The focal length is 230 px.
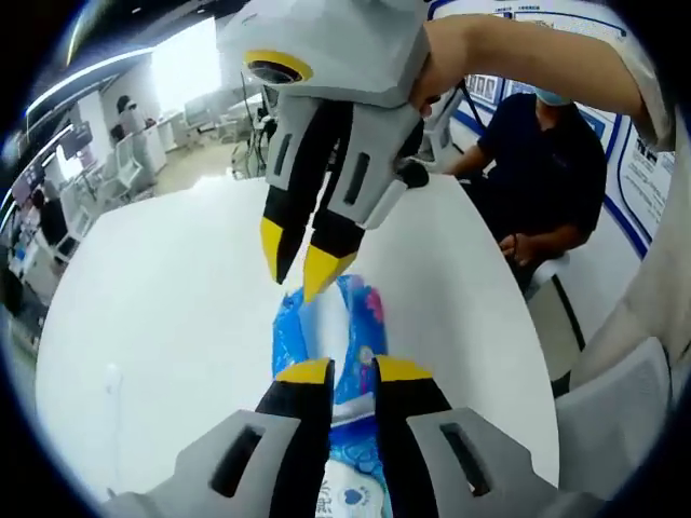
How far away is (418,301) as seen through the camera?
0.837 ft

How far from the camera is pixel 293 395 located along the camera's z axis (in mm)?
68

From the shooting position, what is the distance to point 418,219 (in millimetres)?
353

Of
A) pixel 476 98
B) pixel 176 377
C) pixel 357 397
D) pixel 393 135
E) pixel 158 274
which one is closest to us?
pixel 393 135

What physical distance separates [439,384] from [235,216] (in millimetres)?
392

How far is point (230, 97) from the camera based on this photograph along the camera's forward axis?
2711 mm

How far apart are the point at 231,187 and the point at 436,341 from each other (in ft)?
1.570

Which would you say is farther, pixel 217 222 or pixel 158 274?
pixel 217 222

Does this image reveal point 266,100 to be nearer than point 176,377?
No

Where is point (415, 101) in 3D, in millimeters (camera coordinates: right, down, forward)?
(30, -75, 89)

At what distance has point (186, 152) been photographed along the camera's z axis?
112.05 inches

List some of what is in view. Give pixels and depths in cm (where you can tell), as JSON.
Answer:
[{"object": "dark shirt", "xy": [540, 163]}, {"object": "white table", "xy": [162, 325]}, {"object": "blue soft pack", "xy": [336, 325], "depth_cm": 17.5}]

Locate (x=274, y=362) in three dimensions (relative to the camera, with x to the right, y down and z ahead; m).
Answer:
(-0.065, 0.086, 0.165)

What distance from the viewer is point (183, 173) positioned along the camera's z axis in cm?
230.3

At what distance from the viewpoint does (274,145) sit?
0.123m

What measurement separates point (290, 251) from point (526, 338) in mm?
288

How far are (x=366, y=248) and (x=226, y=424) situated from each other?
276mm

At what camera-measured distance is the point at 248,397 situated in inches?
6.96
